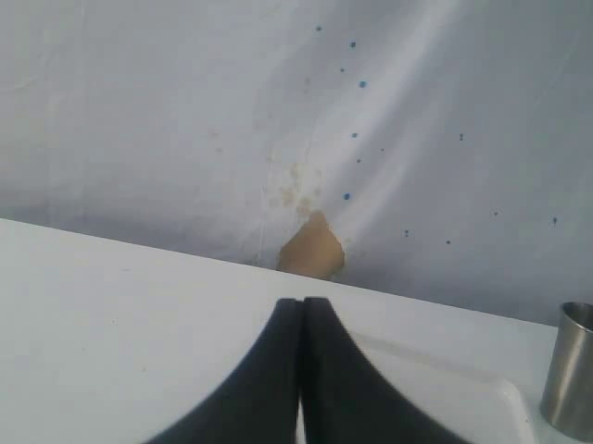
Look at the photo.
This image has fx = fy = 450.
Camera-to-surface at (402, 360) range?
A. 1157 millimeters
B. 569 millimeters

B

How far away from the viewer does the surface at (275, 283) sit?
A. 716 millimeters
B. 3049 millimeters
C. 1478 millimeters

A

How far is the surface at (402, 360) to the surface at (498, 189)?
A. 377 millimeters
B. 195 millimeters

A

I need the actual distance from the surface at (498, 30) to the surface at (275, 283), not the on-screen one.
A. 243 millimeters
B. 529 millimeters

B

